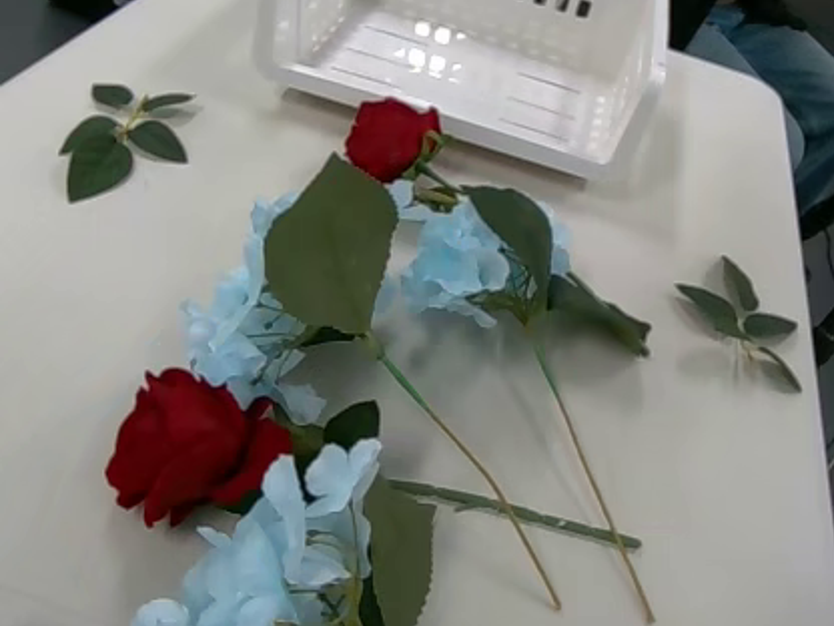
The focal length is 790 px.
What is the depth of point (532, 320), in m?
0.572
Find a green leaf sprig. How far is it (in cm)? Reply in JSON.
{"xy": [99, 153], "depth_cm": 62.9}
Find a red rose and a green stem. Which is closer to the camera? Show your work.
Red rose: pixel (179, 444), depth ≈ 39.6 cm
Green stem: pixel (462, 502), depth ≈ 47.8 cm
Comparison: 39.6 < 47.8
Answer: red rose
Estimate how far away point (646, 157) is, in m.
0.827
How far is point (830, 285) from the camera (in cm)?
203.6
